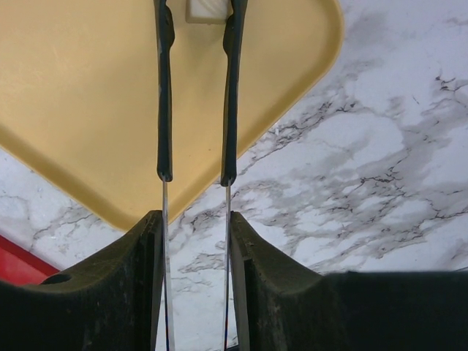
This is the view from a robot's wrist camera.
gripper to the yellow tray at column 36, row 67: go left or go right?
Left

How far must I push the gripper forward so the fingertips line up with the yellow tray at column 36, row 67? A rough figure will do.
4 in

